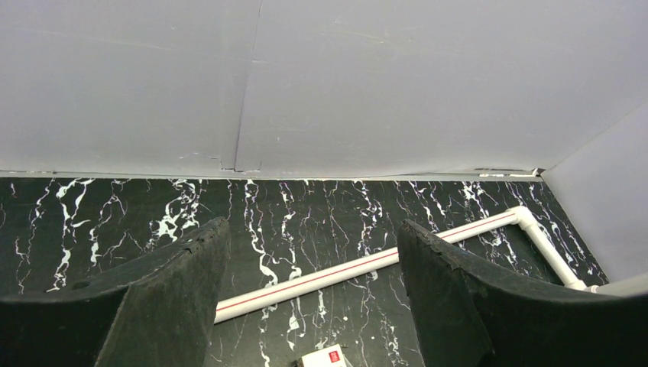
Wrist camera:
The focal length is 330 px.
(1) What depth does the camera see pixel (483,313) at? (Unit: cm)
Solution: around 7.3cm
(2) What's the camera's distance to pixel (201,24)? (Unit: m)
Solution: around 0.368m
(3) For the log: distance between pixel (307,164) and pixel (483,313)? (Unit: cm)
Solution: around 54.8cm
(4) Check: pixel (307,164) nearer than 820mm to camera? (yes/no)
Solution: yes
